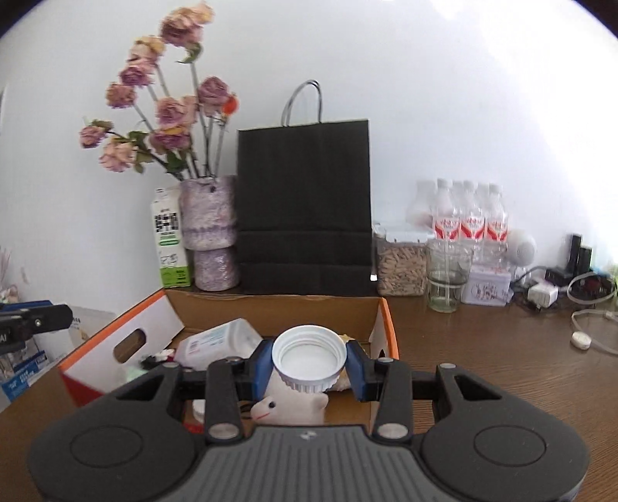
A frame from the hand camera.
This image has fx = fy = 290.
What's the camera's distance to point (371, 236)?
49.2 cm

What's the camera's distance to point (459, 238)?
52.5 cm

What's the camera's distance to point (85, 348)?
24.5 cm

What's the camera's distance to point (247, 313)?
39.5 cm

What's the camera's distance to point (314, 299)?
37.2 cm

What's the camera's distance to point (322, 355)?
13.7 cm

